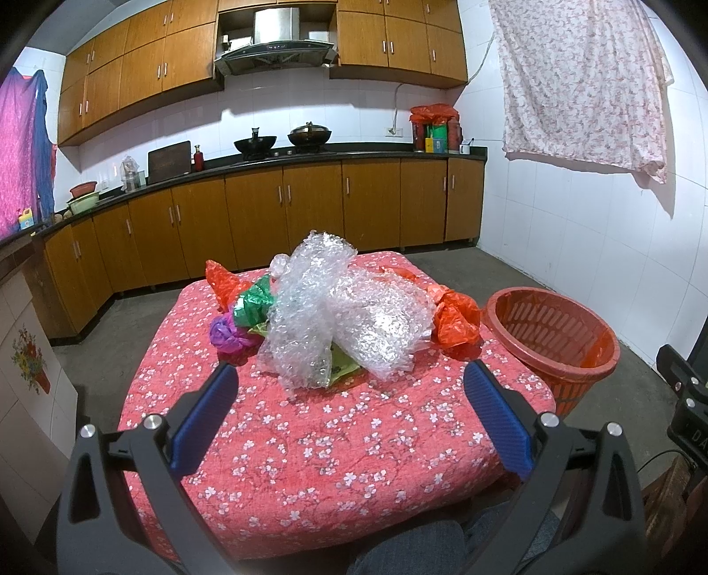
**Question:** What distance is the point at (x=331, y=280) from the camera at?
**Answer:** 0.28 metres

**Question:** How distant is the point at (x=173, y=384) from the point at (x=243, y=472)?
**Answer:** 0.17 metres

**Question:** closer to camera: the point at (x=350, y=388) or the point at (x=486, y=223)?
**Answer:** the point at (x=350, y=388)

**Question:** Which one is farther, camera-wise: the point at (x=579, y=291) or the point at (x=173, y=384)?
**Answer:** the point at (x=579, y=291)

**Question:** Is it the point at (x=575, y=223) or the point at (x=243, y=472) that's closer to the camera?
**Answer:** the point at (x=243, y=472)

**Question:** how far the point at (x=486, y=223) from the point at (x=350, y=388)
**Answer:** 2.08 metres

